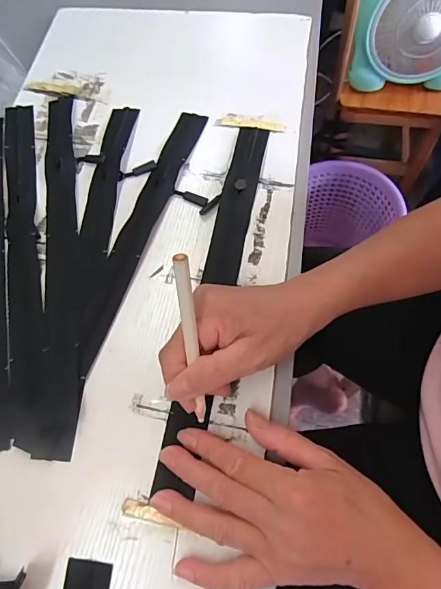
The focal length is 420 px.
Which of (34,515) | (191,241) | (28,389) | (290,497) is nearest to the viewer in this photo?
(290,497)

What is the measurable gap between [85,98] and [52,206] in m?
0.144

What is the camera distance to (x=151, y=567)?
0.278 meters

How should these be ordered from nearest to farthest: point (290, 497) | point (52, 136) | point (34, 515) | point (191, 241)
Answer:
point (290, 497) → point (34, 515) → point (191, 241) → point (52, 136)

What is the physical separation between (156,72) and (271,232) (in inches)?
14.84

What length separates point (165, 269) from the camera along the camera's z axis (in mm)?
372

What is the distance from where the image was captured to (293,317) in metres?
0.288

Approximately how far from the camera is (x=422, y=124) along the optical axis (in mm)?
881

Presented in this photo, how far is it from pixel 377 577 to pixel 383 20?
33.52 inches

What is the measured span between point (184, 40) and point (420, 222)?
1.317 ft

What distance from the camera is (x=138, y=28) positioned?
54.1 cm

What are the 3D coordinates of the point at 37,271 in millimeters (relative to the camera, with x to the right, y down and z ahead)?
(-165, -21, 374)

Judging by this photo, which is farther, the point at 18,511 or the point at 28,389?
the point at 28,389

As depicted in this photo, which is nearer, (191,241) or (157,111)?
(191,241)

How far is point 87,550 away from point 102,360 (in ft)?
0.435

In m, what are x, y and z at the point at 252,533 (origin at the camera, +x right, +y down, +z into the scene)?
(0.020, 0.152, 0.269)

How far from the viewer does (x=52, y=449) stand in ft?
1.009

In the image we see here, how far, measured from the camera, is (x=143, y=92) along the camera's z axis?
0.649m

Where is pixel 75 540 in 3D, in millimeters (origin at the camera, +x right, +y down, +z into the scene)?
(-100, 169, 284)

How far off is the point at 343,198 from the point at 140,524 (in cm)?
94.8

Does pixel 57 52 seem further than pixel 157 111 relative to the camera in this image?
No

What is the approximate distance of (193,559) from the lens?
0.273m

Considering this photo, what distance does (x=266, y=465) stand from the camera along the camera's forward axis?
280 mm
